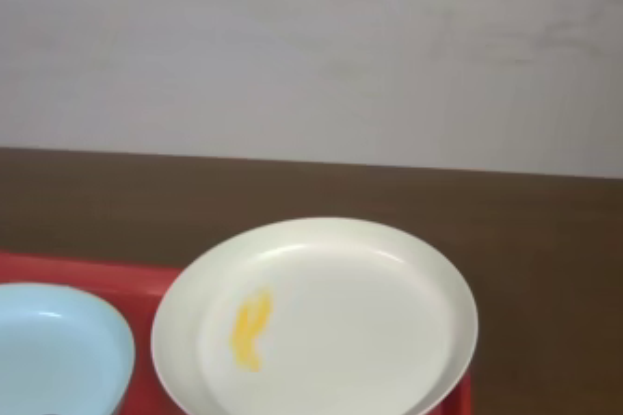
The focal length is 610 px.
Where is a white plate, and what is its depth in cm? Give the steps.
Location: (315, 378)
Edge pixels: (153, 327), (472, 343)
Span in pixels = sqrt((472 - 153)^2 + (343 - 327)^2) = 319 px
Physical span ≈ 18.2 cm
Distance from the camera = focal length * physical span / span in pixels = 610 * 18.2 / 319 = 34.8 cm
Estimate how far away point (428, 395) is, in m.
0.319
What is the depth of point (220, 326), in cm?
36.5
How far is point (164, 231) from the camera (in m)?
0.503
